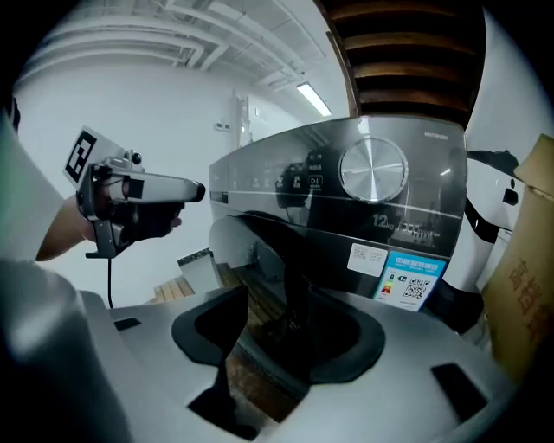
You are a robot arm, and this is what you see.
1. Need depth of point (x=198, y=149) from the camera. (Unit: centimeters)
115.7 centimeters.
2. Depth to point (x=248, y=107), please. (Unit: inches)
52.9 inches.
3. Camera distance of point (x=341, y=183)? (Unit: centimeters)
12.1 centimeters.
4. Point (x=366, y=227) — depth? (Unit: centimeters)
12.0 centimeters.
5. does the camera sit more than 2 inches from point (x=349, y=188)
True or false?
True.
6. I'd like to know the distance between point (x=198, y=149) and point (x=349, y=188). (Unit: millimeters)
1579 millimeters.
